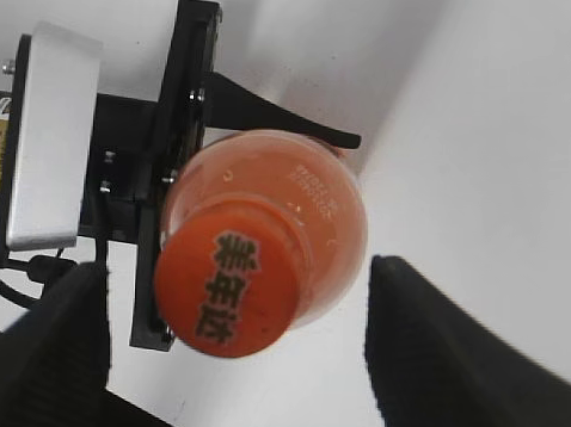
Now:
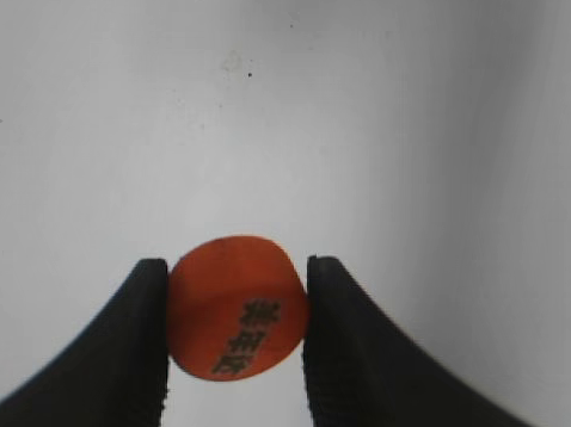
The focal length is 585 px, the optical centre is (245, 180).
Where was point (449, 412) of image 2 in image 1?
on the gripper
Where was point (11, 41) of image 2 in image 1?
[564, 199]
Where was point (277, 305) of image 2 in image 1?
moved
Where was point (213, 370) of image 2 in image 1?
moved
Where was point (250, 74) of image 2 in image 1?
out of view
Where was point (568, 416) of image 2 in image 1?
out of view
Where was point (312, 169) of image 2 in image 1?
out of view
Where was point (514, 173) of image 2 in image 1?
out of view
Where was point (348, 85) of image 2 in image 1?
out of view
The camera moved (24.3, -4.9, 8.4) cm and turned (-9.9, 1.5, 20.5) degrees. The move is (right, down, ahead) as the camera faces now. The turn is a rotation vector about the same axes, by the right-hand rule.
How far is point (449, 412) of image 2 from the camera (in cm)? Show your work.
In image 1: it moves with the camera, so can't triangulate
Depth ~ 6.9 cm
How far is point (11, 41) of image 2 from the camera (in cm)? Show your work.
In image 1: (564, 199)
Lens distortion: small
With the camera's turn undone = (564, 199) rotated by (9.9, -1.5, -20.5) degrees = (521, -12)
Shift in x = 521 - 11 = 510 px
Pixels from centre = 521 - 245 = 276 px
Depth = (focal length * move right - pixels from centre * move ahead) / shift = (585 * 24.3 - 276 * 8.4) / 510 = (14215.5 - 2318.4) / 510 = 11897.1 / 510 = 23.3 cm
